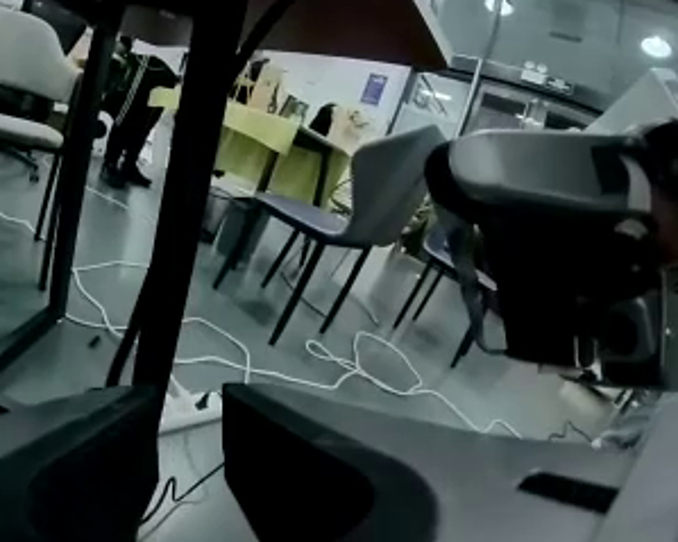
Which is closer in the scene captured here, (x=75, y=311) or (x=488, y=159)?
(x=488, y=159)

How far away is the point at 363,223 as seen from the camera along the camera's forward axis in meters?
1.028

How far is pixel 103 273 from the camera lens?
95.2cm

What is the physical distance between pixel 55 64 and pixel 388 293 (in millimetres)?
2256

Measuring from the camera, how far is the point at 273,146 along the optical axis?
4.647 ft

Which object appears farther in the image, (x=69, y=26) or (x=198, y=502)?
(x=69, y=26)

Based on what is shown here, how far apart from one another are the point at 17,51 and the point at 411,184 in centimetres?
132.5

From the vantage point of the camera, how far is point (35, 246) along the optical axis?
848mm

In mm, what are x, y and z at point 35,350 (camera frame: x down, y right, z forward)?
(205, -628, 545)

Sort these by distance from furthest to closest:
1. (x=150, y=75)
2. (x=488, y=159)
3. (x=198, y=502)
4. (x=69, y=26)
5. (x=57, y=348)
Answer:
(x=150, y=75) → (x=69, y=26) → (x=57, y=348) → (x=198, y=502) → (x=488, y=159)

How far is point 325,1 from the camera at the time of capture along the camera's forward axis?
0.921 feet

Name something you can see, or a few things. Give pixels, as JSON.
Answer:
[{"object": "white cable", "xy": [375, 370]}]

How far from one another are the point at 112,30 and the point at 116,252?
0.922 metres

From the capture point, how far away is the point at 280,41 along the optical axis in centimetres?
43.5

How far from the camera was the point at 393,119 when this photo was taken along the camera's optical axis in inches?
188.79

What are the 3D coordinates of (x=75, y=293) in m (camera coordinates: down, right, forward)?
(0.091, -0.729, 0.785)

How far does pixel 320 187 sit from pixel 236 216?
0.565 m

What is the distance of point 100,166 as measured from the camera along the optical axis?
2.084m
